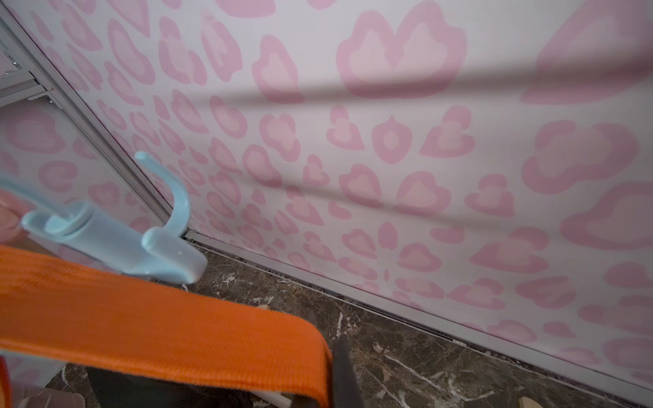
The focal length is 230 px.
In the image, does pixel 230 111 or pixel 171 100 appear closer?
pixel 230 111

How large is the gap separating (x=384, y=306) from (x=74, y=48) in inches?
25.07

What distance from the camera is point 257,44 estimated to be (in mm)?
231

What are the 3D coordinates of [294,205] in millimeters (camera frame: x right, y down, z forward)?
(-50, 2, 380)

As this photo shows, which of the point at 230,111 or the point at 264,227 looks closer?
the point at 230,111

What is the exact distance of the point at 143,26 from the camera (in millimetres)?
275

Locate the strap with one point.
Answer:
(158, 318)

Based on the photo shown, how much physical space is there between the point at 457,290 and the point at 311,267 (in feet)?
0.899

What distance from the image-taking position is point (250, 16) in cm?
21.7

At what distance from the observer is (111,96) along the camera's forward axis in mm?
393

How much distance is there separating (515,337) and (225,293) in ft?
1.725

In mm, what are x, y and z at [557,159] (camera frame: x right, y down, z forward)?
(190, -34, 186)

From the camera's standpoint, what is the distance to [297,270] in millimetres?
505

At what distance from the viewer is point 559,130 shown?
173 millimetres

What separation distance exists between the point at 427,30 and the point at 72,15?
45.8cm

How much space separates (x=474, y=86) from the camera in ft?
0.587

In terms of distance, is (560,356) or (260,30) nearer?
(260,30)

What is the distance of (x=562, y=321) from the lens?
11.53 inches
